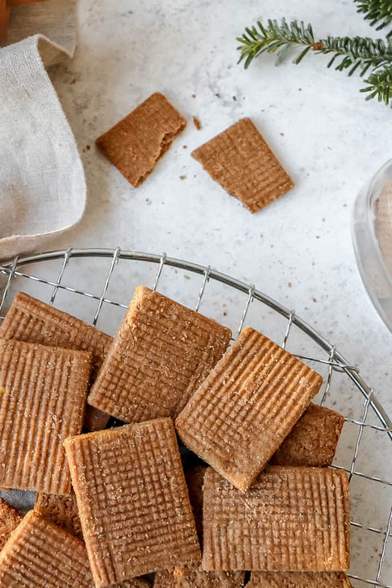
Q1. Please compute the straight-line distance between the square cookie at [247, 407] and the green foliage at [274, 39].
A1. 0.200 m

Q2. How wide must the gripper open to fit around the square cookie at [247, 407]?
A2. 0.047 m

